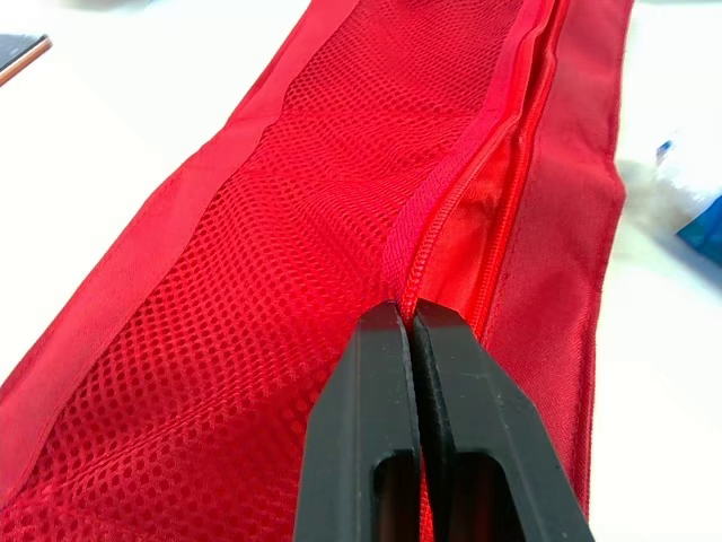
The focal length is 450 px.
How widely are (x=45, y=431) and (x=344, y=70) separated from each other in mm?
164

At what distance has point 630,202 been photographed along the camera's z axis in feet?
0.51

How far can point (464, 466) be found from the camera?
5.8 centimetres

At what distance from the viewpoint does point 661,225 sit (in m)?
0.15

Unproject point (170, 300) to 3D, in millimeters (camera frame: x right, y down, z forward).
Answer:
(-57, 9, 132)

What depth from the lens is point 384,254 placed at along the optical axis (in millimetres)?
115

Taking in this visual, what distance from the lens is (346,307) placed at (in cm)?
11.6

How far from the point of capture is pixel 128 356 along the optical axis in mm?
120

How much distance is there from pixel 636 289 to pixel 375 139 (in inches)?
3.92

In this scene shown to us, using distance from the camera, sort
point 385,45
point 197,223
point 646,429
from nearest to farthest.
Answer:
point 646,429 < point 197,223 < point 385,45

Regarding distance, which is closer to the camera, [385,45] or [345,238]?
[345,238]

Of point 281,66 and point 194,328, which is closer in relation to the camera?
point 194,328

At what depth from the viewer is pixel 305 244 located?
0.438 ft

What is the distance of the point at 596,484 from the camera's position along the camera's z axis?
0.353 ft

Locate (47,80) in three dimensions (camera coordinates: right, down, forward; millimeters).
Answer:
(-181, -110, 251)

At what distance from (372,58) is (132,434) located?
16.6 centimetres

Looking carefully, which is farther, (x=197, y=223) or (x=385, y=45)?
(x=385, y=45)

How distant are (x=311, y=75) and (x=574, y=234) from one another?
0.411 feet

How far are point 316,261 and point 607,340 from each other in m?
0.09

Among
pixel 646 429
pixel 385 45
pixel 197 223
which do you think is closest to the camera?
pixel 646 429

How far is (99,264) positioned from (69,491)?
76 millimetres

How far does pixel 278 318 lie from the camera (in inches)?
4.78

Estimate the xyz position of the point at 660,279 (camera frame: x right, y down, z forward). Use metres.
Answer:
(0.094, 0.002, 0.138)
